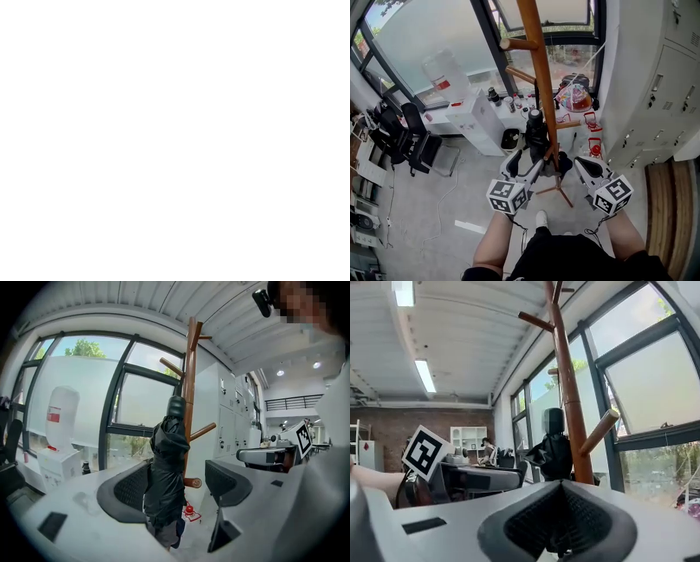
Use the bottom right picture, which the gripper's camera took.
In camera coordinates, the surface at (664, 340) has a depth of 21.3 inches.
The umbrella near (553, 448) sits 9.2 inches from the camera.
The camera sees the surface at (527, 490) at a depth of 4.0 inches.
From the look of it, the stand near (569, 408) is 8.8 inches from the camera.
Looking through the camera, the surface at (660, 462) is about 25.0 inches away.
